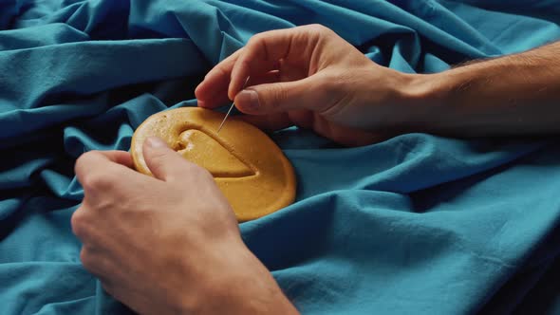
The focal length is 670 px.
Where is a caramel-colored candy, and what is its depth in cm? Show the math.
Position in the image: (225, 157)
Endpoints: (149, 117), (293, 194)
Size in the image = √((293 - 149)² + (194 - 117)²) = 163 px
Physical size ≈ 11.7 cm
Depth = focal length × physical size / size in the image = 670 × 11.7 / 163 = 48.1 cm
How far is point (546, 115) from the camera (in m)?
0.466
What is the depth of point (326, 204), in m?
0.428
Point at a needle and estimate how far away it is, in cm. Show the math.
Position in the image: (230, 109)
Endpoints: (216, 133), (248, 77)
Size in the image = √((248 - 216)² + (133 - 77)²) = 64 px
Physical size ≈ 4.7 cm
Depth = focal length × physical size / size in the image = 670 × 4.7 / 64 = 49.2 cm
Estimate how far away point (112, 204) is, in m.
0.372
